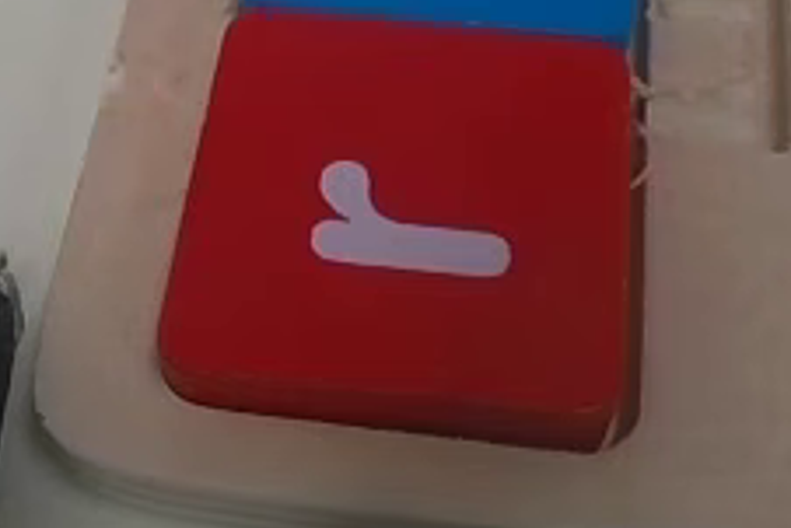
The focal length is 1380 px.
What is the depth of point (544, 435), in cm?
8.7
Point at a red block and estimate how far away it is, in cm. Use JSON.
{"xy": [404, 243], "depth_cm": 9.1}
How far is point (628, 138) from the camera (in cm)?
9.6
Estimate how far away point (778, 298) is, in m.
0.096
